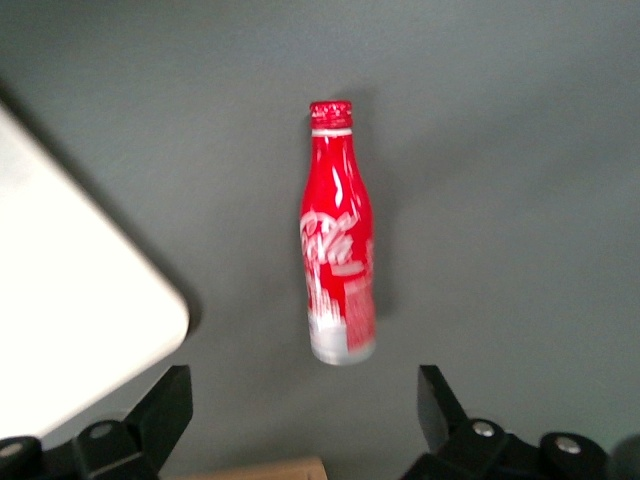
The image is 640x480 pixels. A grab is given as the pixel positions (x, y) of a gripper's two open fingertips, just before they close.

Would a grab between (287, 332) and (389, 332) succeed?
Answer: No

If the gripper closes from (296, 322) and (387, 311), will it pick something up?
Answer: No

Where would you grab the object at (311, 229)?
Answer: [[287, 238], [385, 230]]

